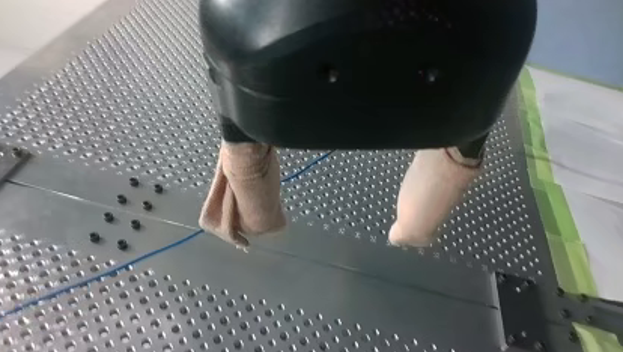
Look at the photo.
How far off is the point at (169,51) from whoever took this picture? 78.5 cm or so.
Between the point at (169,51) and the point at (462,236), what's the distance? 55.9 cm
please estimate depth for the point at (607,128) Close to 88.4 cm.
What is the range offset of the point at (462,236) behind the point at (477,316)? It's 8.7 cm deeper.
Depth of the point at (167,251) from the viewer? 48.8 cm from the camera.
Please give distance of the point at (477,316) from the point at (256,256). Roughly 25.2 cm in a straight line.
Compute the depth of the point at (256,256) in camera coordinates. Roughly 50.4 cm from the viewpoint.
